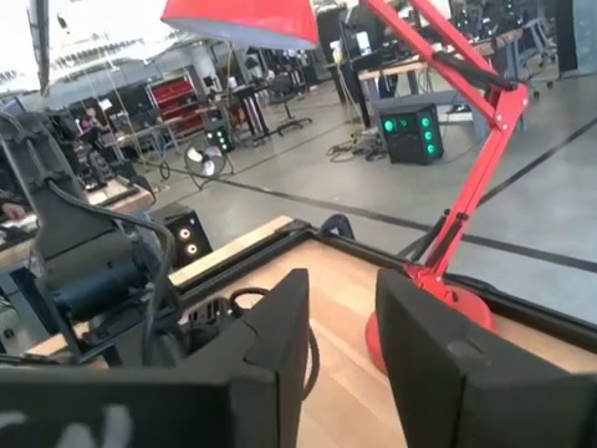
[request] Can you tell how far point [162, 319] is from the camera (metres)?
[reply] Estimated at 0.31 m.
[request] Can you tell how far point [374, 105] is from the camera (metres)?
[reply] Estimated at 3.70 m.
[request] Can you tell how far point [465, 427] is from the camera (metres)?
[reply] Estimated at 0.06 m.
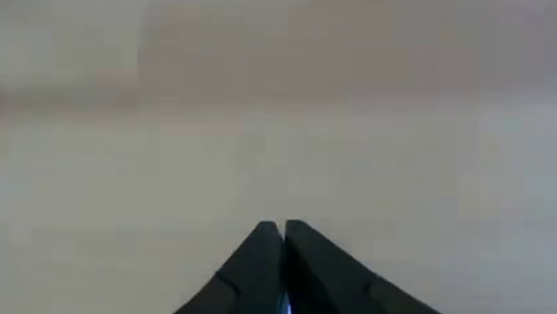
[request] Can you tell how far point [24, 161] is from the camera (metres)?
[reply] Estimated at 0.18 m.
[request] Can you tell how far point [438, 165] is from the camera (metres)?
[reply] Estimated at 0.17 m.
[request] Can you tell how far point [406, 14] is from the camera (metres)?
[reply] Estimated at 0.18 m.
